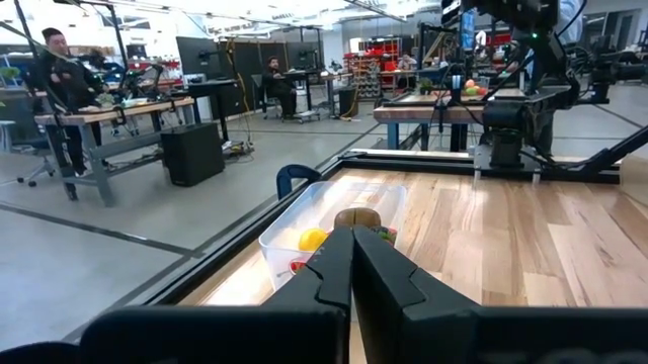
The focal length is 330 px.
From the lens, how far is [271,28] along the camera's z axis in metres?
5.08

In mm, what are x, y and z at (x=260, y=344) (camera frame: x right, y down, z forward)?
(-7, 17, 35)

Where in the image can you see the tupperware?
(334, 218)

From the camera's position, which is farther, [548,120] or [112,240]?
[112,240]

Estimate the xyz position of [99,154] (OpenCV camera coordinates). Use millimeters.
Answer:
(-2104, -290, 3012)

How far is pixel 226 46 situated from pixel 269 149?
1562 mm

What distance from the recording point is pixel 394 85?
210.80 inches

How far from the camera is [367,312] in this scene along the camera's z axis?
82 millimetres

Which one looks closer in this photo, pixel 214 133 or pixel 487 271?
pixel 487 271

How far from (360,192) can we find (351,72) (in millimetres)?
5114

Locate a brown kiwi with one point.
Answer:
[356,216]

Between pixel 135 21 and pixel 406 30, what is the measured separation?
13.054 feet

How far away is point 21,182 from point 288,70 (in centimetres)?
382.5

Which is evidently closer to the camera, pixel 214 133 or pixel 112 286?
pixel 112 286

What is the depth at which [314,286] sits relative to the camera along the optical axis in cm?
6.4

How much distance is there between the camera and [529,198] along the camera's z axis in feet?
1.87

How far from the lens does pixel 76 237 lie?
2.46m

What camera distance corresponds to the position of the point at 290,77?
17.001ft

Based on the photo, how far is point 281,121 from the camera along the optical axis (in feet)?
18.75
